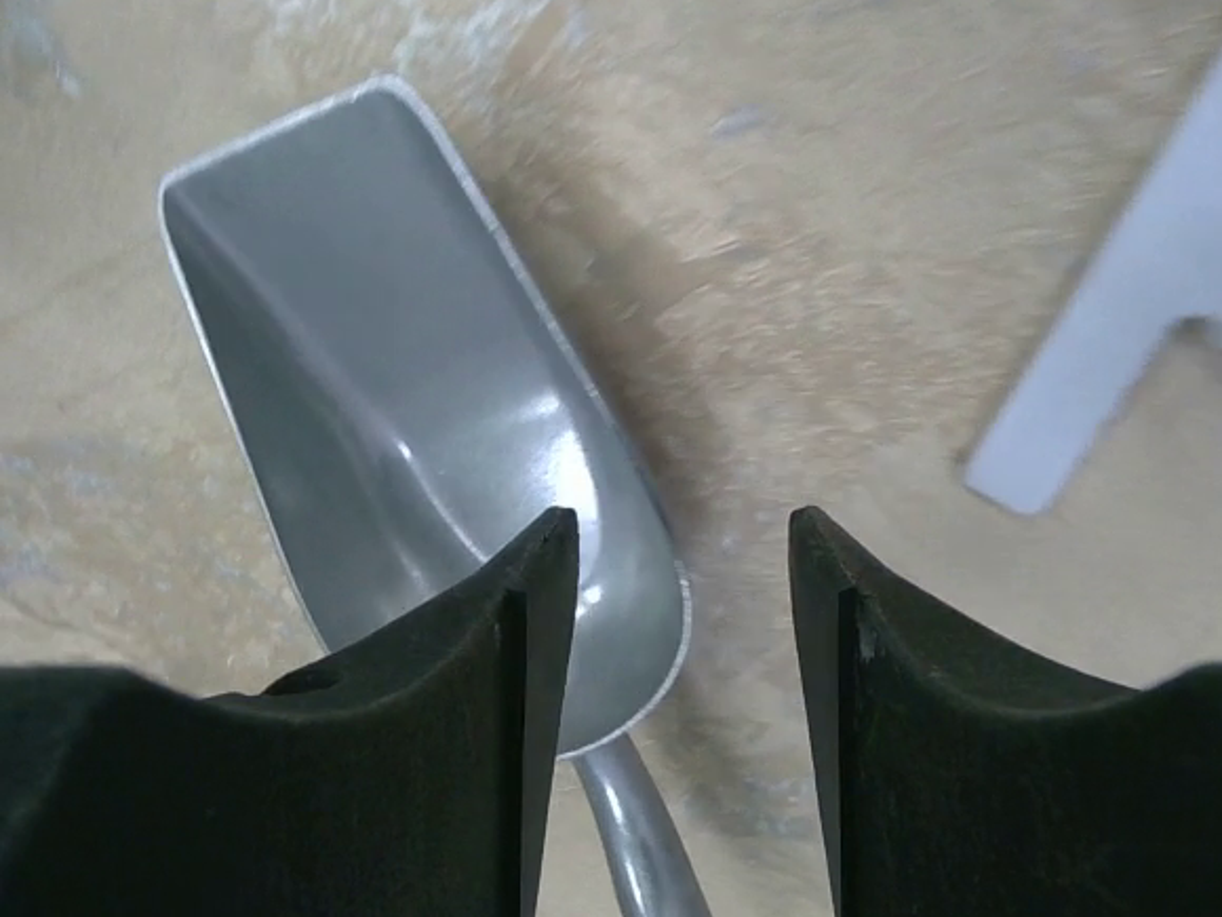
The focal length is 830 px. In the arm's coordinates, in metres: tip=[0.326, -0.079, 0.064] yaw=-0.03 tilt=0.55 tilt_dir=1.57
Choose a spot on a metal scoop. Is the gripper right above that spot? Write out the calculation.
Metal scoop: pixel (414, 403)
Spot straight below the gripper: (687, 431)
Offset right in the image ≈ -0.063 m
Offset up in the image ≈ 0.007 m
Image right, in the arm's axes = (cos(yaw), sin(yaw)) = (cos(-0.03), sin(-0.03)) = (1.000, -0.030)
Image up, in the arm's axes = (-sin(yaw), cos(yaw)) = (0.030, 1.000)
Move = offset right * image right + offset up * image up = -0.063 * (1.000, -0.030) + 0.007 * (0.030, 1.000) = (-0.063, 0.009) m
New position = tip + move = (0.326, -0.079) + (-0.063, 0.009) = (0.263, -0.070) m
Length of the move = sqrt((-0.063)^2 + 0.009^2) = 0.064 m
Lined up (within 0.02 m)? 0.064 >= 0.02, so no
